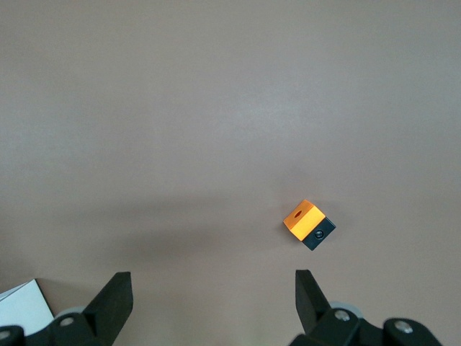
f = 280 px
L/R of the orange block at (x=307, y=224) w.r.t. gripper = right
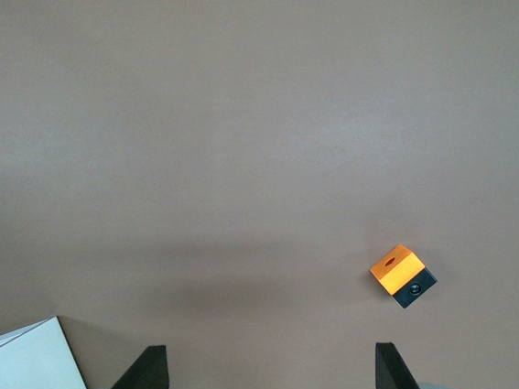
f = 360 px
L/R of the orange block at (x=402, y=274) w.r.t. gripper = right
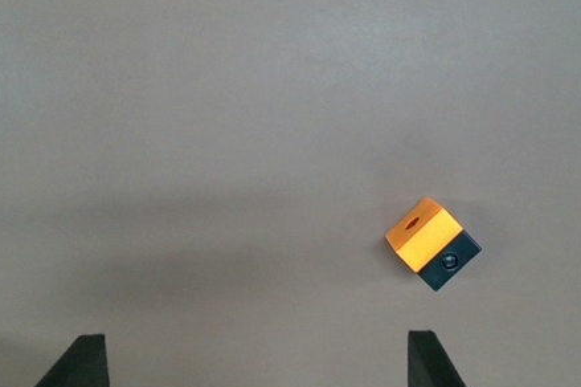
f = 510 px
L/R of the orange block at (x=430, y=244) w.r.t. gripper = right
